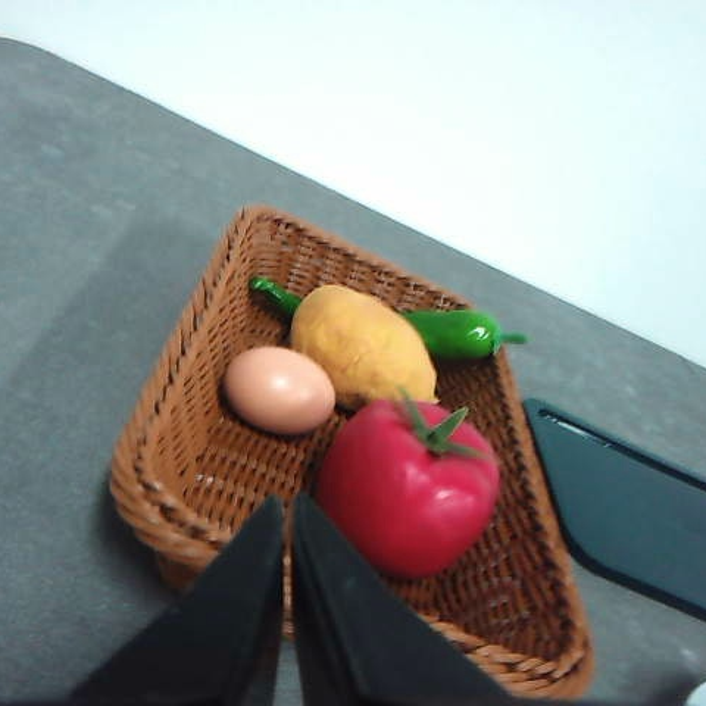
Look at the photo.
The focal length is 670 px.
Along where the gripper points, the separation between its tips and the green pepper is twenty-nine centimetres.
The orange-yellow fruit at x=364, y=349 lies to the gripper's right.
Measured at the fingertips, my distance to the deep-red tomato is sixteen centimetres.
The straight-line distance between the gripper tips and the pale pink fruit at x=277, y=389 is twenty-one centimetres.
